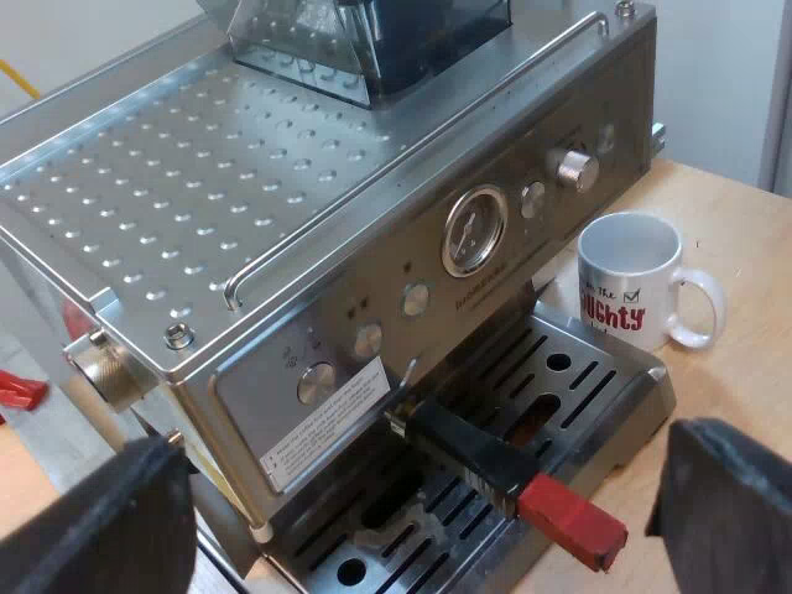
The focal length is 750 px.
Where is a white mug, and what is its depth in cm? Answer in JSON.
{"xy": [636, 281], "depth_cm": 58.0}
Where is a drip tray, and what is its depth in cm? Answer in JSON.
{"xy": [594, 384], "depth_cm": 55.5}
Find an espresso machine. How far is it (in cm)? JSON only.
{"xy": [309, 210], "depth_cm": 31.3}
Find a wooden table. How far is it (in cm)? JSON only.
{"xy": [743, 371], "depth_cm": 60.9}
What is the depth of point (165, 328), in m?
0.276
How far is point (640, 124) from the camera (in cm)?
41.5
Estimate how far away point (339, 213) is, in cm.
30.7
